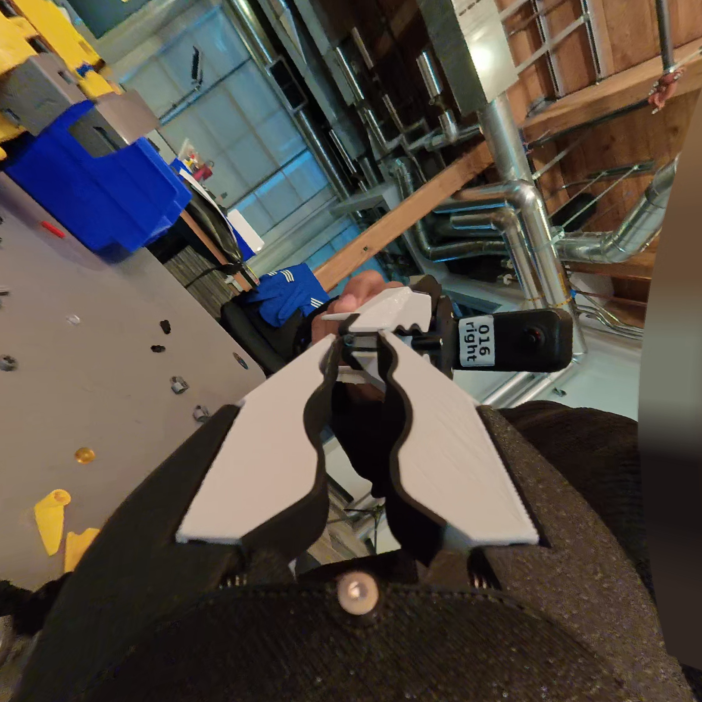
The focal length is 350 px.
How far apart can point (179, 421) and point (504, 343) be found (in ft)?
0.831

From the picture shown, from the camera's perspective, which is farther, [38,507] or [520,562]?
[38,507]

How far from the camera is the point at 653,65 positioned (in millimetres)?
2005

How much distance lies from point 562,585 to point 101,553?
0.079 metres

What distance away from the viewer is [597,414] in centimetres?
32.9

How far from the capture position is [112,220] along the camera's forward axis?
1.138 feet

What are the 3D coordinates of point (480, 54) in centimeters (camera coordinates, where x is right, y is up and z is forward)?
(80.5, 179.7, 223.0)

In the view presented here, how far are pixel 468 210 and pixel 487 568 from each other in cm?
332.0

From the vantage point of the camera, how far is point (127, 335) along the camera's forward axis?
0.972 feet

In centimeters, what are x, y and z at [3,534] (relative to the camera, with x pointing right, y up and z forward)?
(-11.9, -6.4, 11.9)

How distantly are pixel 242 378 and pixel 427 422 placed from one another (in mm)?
440

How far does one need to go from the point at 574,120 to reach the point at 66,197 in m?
3.026

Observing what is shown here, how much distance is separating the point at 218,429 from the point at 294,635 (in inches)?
2.08

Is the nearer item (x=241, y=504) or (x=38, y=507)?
(x=241, y=504)

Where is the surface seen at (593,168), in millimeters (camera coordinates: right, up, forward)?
(1979, 1463, 2856)

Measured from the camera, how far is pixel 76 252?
325 mm

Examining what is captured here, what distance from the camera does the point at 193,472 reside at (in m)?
0.075

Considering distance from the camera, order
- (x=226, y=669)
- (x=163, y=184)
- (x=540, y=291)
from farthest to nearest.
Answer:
(x=540, y=291) > (x=163, y=184) > (x=226, y=669)

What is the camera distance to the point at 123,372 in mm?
252

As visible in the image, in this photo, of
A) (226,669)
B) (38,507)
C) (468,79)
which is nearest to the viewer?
(226,669)

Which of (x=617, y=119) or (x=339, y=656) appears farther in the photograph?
(x=617, y=119)

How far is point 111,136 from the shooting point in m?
0.245

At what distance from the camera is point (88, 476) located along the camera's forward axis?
0.164m
